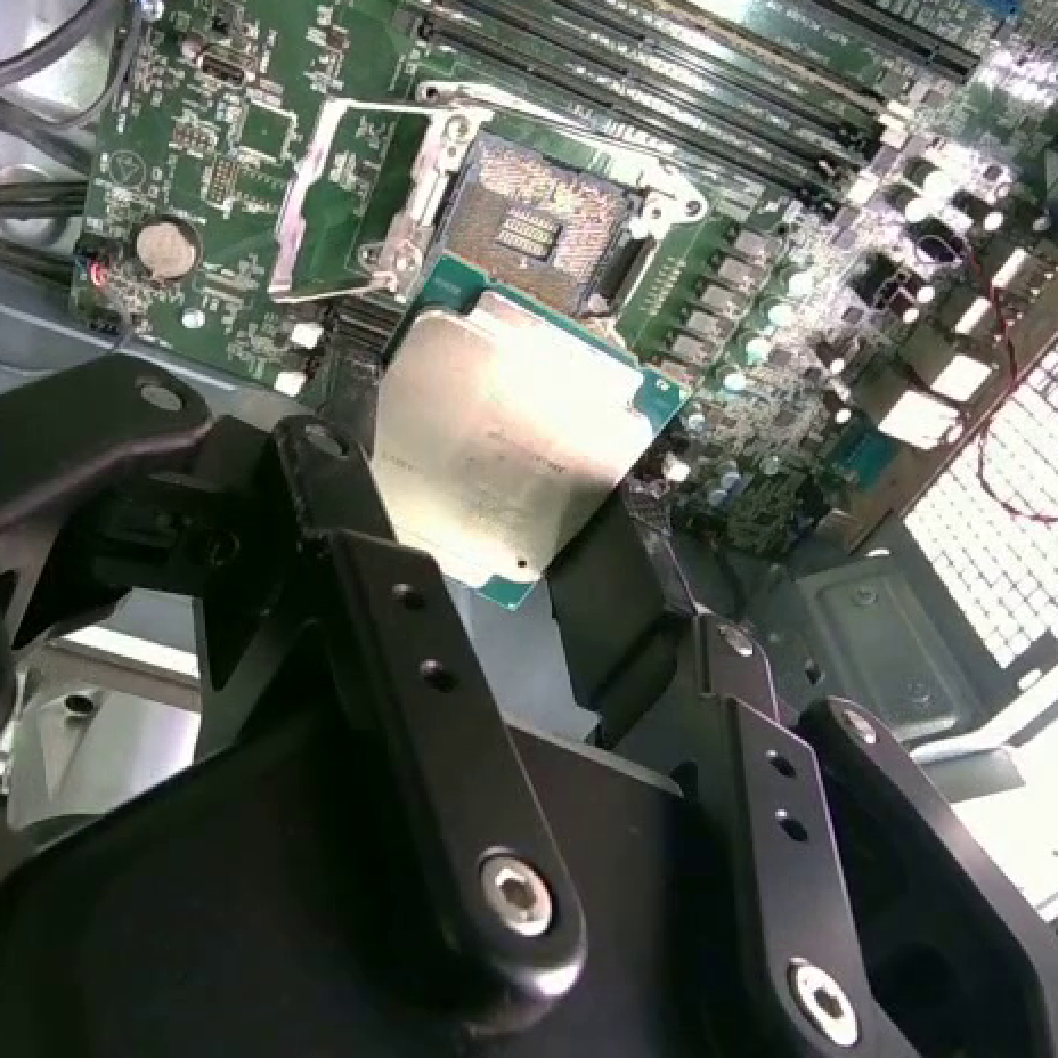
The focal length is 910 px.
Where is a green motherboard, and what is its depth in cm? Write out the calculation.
Position in the image: (767, 174)
Opposite edges: (165, 11), (1020, 300)
Size in the image = √((1020 − 165)² + (300 − 11)²) = 903 px
Actual size ≈ 29.1 cm
Distance = focal length × actual size ÷ size in the image = 910 × 29.1 ÷ 903 = 29.3 cm
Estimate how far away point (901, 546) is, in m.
0.322
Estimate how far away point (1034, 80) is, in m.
0.273
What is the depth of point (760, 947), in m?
0.070
